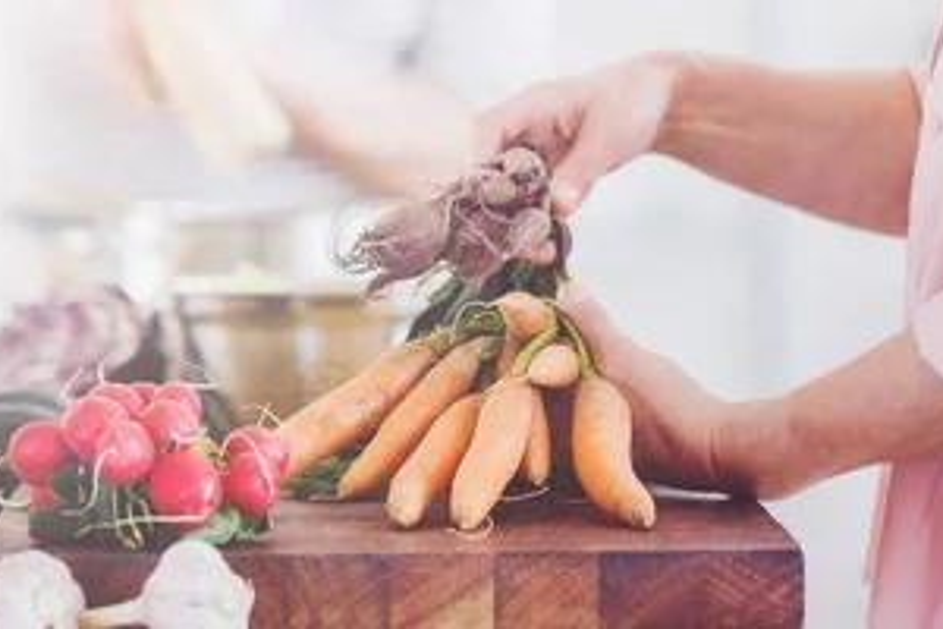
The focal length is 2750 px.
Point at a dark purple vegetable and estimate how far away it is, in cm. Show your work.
Location: (463, 224)
Opposite edges: (356, 272), (545, 187)
Apparent size = √((545 − 356)² + (272 − 187)²) = 207 px
Real size ≈ 13.1 cm
Distance from the camera = focal length × real size / apparent size = 2750 × 13.1 / 207 = 174.0 cm
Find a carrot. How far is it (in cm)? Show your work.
Location: (353, 407)
Opposite edges: (281, 476), (438, 338)
Apparent size = √((438 − 281)² + (476 − 338)²) = 209 px
Real size ≈ 13.3 cm
Distance from the camera = focal length × real size / apparent size = 2750 × 13.3 / 209 = 175.0 cm
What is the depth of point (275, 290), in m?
1.749
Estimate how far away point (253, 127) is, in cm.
174.0
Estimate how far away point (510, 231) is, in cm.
173.3
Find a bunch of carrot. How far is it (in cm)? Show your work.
Location: (479, 419)
Opposite edges: (278, 429), (630, 413)
Apparent size = √((630 − 278)² + (429 − 413)²) = 352 px
Real size ≈ 22.4 cm
Distance from the camera = focal length × real size / apparent size = 2750 × 22.4 / 352 = 175.0 cm
